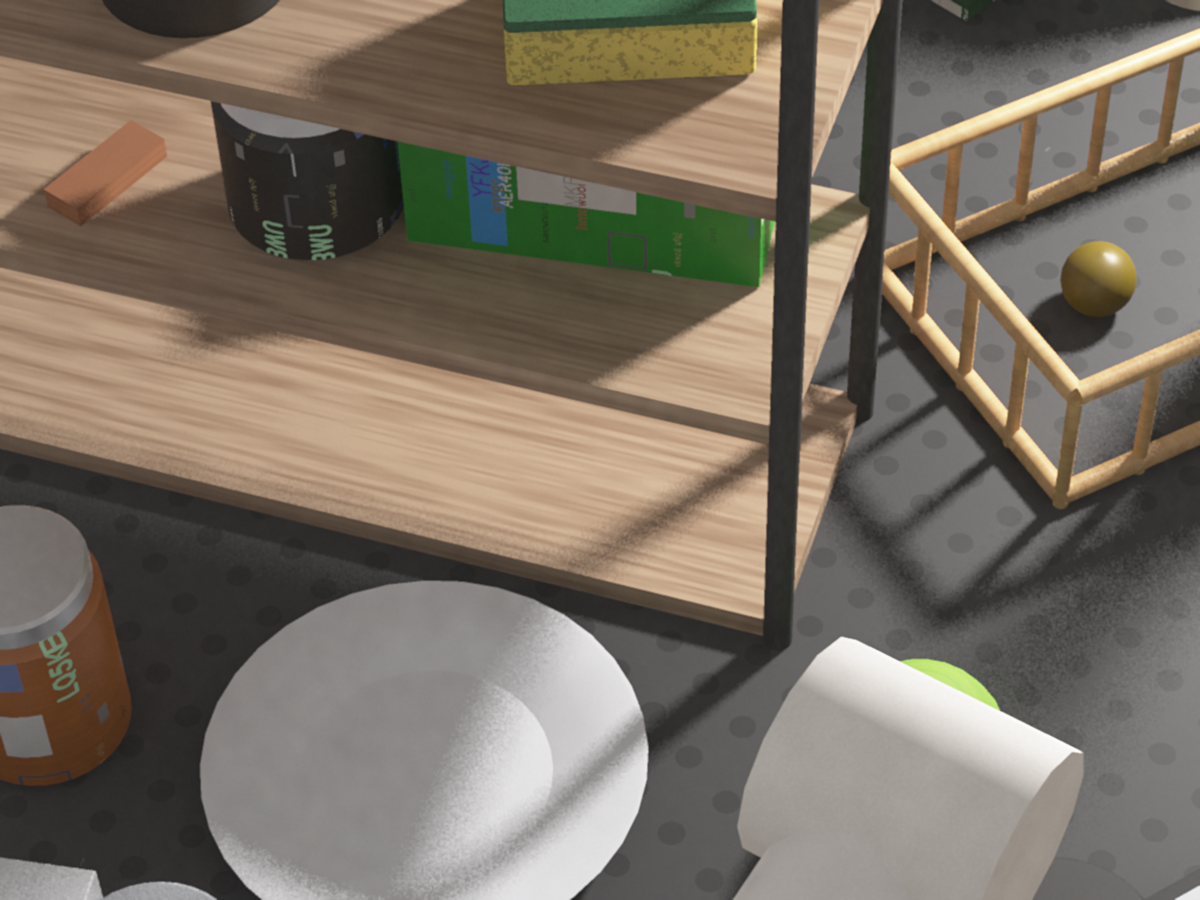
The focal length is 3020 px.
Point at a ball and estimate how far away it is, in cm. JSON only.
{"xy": [1098, 279], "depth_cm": 157.5}
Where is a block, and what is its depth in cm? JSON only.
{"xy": [105, 173], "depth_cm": 145.2}
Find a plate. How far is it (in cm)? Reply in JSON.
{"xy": [424, 751], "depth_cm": 142.5}
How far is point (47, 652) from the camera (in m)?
1.35
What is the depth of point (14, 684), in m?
1.35
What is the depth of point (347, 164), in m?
1.38
